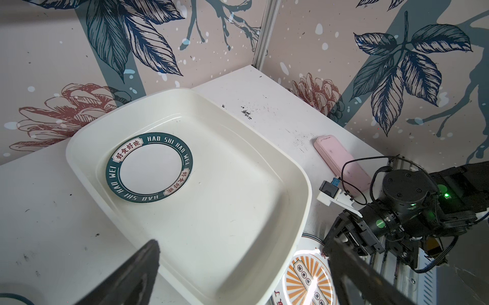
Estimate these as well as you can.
<question>Left or right: where is the cream plastic bin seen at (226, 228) relative to the jaws?</question>
<answer>Left</answer>
<question>If the gripper moves 5 inches in the direction it points, is it still short of the cream plastic bin, or not?</question>
<answer>Yes</answer>
